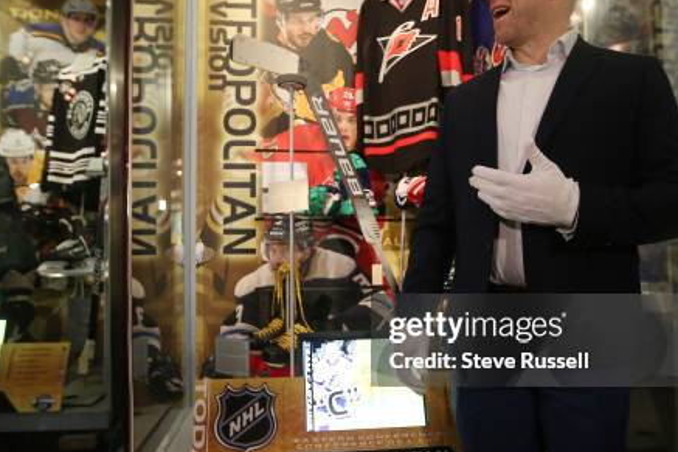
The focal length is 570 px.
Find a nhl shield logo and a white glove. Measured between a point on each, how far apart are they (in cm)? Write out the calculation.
Nhl shield logo: pixel (245, 418), depth ≈ 152.1 cm
White glove: pixel (529, 193), depth ≈ 116.1 cm
Offset in the image plane ≈ 83.5 cm
Depth offset = 152.1 − 116.1 = 36.0 cm
Distance = √(offset in the image plane² + depth offset²) = √(83.5² + 36.0²) = 90.9 cm
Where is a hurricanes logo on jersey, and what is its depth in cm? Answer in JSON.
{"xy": [401, 45], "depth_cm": 207.7}
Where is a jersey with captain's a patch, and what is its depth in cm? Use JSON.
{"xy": [408, 70], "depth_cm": 204.1}
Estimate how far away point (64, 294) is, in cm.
297.3
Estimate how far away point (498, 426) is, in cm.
122.9
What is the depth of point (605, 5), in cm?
141.0
